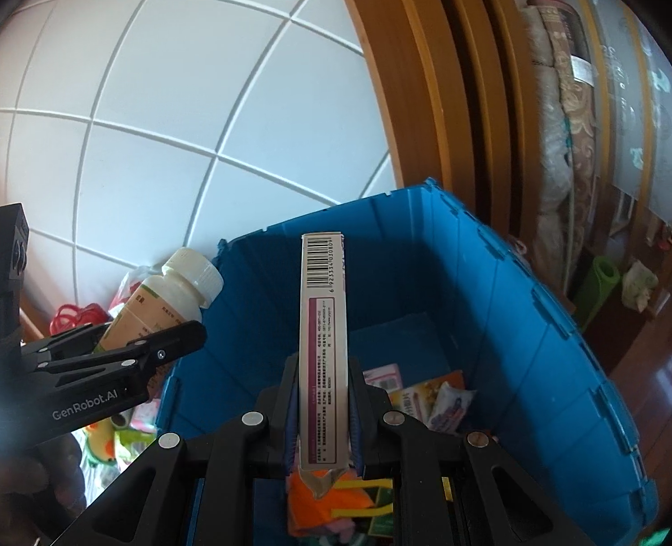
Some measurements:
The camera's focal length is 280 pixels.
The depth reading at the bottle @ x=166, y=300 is 14cm.
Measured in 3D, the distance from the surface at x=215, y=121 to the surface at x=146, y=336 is 66cm.
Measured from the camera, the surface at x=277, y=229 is 49cm away.
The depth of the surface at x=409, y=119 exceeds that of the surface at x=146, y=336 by 46cm.
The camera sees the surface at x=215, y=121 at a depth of 59cm.
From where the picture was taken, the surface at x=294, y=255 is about 52cm away.
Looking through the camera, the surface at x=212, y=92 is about 54cm away.
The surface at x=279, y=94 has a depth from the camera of 59cm.
